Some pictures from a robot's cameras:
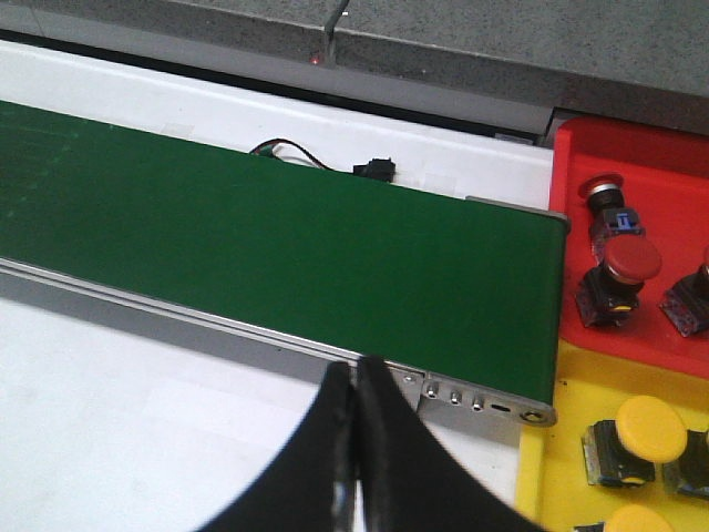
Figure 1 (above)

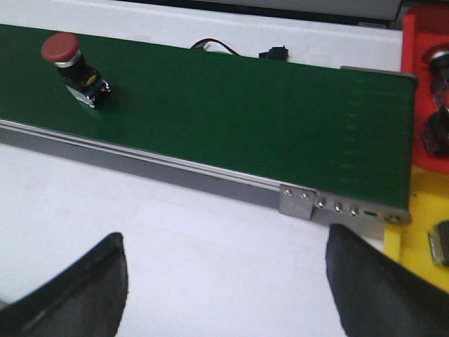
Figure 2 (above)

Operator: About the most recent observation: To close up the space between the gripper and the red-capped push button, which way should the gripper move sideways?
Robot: Left.
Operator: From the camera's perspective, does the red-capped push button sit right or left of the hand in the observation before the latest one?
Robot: Right.
